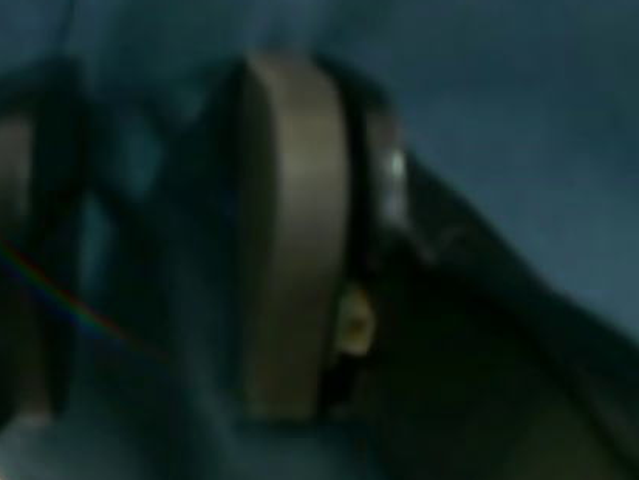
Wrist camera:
(1) Which one is farther, camera-wise: point (440, 302) or point (150, 228)?
Solution: point (150, 228)
(2) Which one is farther, camera-wise: point (392, 285) or point (488, 146)?
Solution: point (488, 146)
(3) Between point (423, 191) and point (150, 228), what's the distance? In m, please.
Solution: 0.038
(4) What is the depth value of point (423, 191)? In m, please.
Solution: 0.093
(5) Point (110, 243) is how far from point (392, 285)? In m, please.
Solution: 0.041
